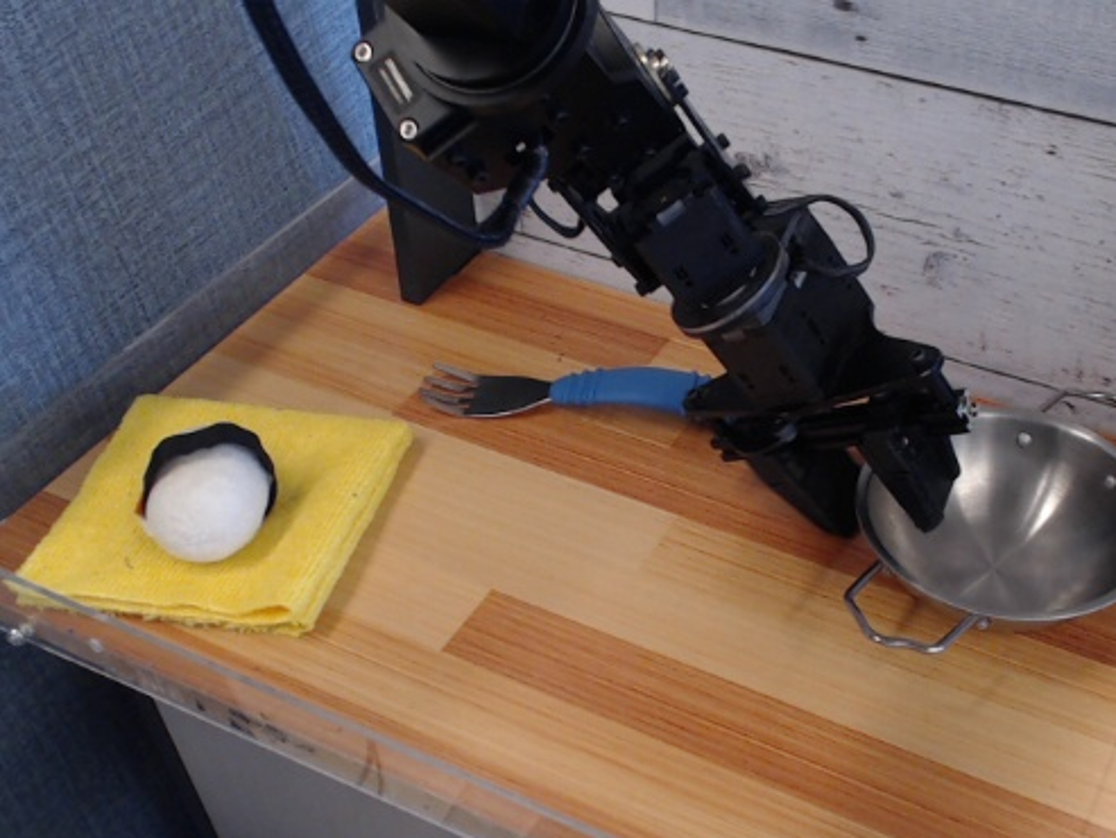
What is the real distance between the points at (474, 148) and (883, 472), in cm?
17.5
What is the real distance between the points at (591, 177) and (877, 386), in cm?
10.7
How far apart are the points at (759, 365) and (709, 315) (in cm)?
2.7
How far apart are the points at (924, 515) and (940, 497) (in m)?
0.01
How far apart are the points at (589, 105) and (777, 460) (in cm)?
15.8
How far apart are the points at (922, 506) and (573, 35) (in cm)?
20.5
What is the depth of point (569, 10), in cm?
29.6
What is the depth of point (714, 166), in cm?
40.6
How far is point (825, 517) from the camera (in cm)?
48.3
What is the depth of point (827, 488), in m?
0.48
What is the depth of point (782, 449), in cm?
46.2
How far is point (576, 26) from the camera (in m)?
0.30
